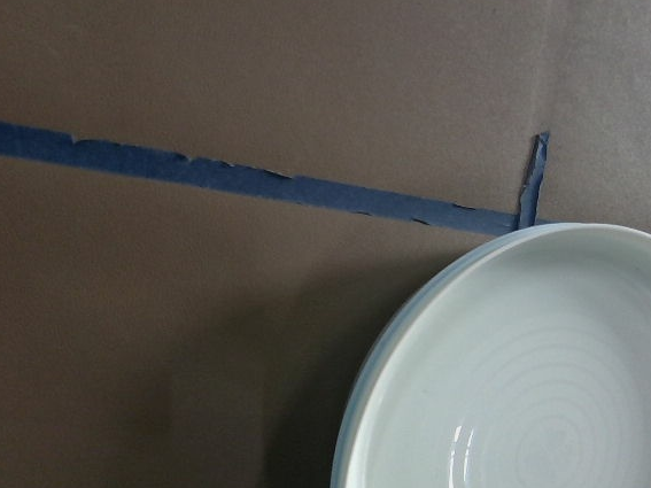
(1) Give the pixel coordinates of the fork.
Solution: Can't see any fork.
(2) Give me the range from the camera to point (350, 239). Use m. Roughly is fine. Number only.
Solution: 0.20
